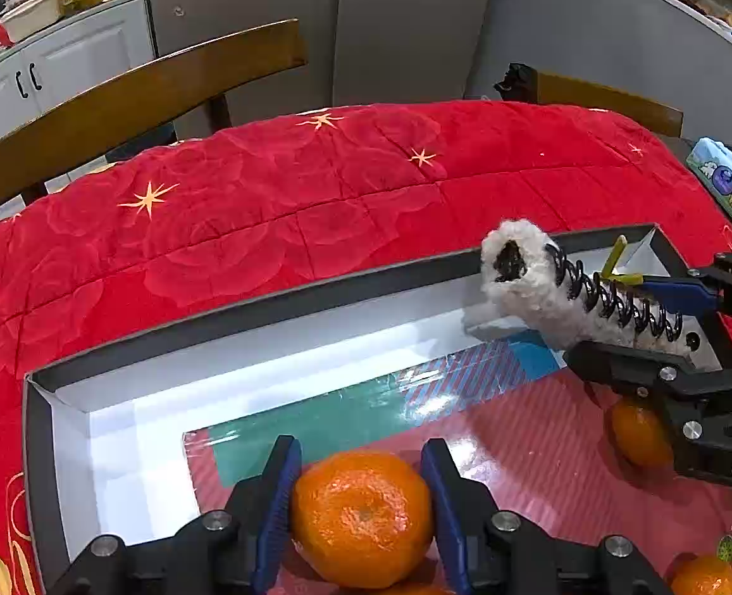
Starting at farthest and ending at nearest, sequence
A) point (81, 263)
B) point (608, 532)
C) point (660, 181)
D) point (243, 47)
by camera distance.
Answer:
point (243, 47) > point (660, 181) > point (81, 263) > point (608, 532)

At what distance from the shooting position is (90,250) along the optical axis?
17.7cm

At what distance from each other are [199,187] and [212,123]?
1.215 ft

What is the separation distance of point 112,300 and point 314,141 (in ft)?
0.508

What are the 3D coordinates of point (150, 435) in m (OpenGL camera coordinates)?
(-0.081, -0.049, -0.122)

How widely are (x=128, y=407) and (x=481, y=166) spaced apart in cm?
24.4

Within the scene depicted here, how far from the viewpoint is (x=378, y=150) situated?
239 millimetres

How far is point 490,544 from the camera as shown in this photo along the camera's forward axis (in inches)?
2.70

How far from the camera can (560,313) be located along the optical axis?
0.425ft

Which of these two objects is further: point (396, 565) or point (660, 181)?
point (660, 181)

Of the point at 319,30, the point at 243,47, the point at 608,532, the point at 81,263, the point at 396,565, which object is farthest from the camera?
the point at 319,30

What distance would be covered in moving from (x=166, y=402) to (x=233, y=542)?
0.078m

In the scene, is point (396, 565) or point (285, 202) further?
point (285, 202)

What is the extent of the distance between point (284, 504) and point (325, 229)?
0.455 ft

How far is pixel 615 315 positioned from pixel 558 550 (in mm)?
105

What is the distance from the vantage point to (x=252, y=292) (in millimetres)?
171

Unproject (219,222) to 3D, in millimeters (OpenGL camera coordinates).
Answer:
(-76, 41, -193)

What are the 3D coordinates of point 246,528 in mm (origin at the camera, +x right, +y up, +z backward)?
(-27, -51, -72)

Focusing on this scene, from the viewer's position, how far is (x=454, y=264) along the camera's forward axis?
0.476 ft

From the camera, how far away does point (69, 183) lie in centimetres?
21.2

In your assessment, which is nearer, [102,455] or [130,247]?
[102,455]

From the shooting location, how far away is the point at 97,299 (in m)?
0.160

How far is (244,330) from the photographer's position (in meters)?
0.127
